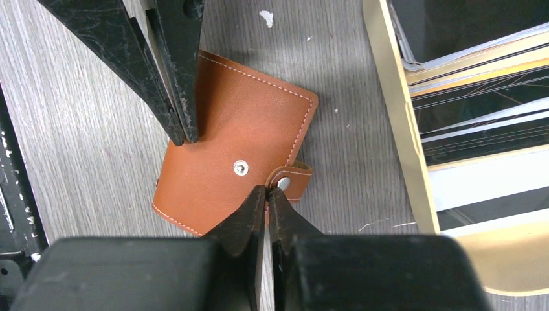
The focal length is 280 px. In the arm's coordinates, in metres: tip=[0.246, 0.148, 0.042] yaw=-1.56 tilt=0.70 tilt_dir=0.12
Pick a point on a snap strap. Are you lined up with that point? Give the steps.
Snap strap: pixel (300, 183)
Going straight down, the gripper lands at: (270, 177)
Gap right in the image ≈ 0.018 m
Gap up in the image ≈ 0.003 m
Image right, in the arm's axes = (cos(yaw), sin(yaw)) = (cos(-1.56), sin(-1.56)) = (0.011, -1.000)
Image up, in the arm's axes = (-sin(yaw), cos(yaw)) = (1.000, 0.011)
Move = gap right * image right + gap up * image up = 0.018 * (0.011, -1.000) + 0.003 * (1.000, 0.011) = (0.003, -0.018) m
Target = tip + move = (0.246, 0.148) + (0.003, -0.018) = (0.249, 0.130) m
Distance to move = sqrt(0.003^2 + (-0.018)^2) = 0.018 m
Lined up (within 0.02 m)? 0.018 < 0.02, so yes
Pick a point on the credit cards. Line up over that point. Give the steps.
Credit cards: pixel (480, 85)
Going straight down, the gripper lands at: (270, 177)
Gap right in the image ≈ 0.103 m
Gap up in the image ≈ 0.056 m
Image right, in the arm's axes = (cos(yaw), sin(yaw)) = (cos(-1.56), sin(-1.56)) = (0.011, -1.000)
Image up, in the arm's axes = (-sin(yaw), cos(yaw)) = (1.000, 0.011)
Move = gap right * image right + gap up * image up = 0.103 * (0.011, -1.000) + 0.056 * (1.000, 0.011) = (0.057, -0.102) m
Target = tip + move = (0.246, 0.148) + (0.057, -0.102) = (0.303, 0.046) m
Distance to move = sqrt(0.057^2 + (-0.102)^2) = 0.117 m
Lined up before moving (within 0.02 m)? 0.117 >= 0.02, so no
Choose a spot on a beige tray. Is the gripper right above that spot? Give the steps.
Beige tray: pixel (388, 97)
Going straight down, the gripper lands at: (270, 177)
Gap right in the image ≈ 0.064 m
Gap up in the image ≈ 0.050 m
Image right, in the arm's axes = (cos(yaw), sin(yaw)) = (cos(-1.56), sin(-1.56)) = (0.011, -1.000)
Image up, in the arm's axes = (-sin(yaw), cos(yaw)) = (1.000, 0.011)
Move = gap right * image right + gap up * image up = 0.064 * (0.011, -1.000) + 0.050 * (1.000, 0.011) = (0.051, -0.063) m
Target = tip + move = (0.246, 0.148) + (0.051, -0.063) = (0.297, 0.085) m
Distance to move = sqrt(0.051^2 + (-0.063)^2) = 0.081 m
Lined up (within 0.02 m)? 0.081 >= 0.02, so no
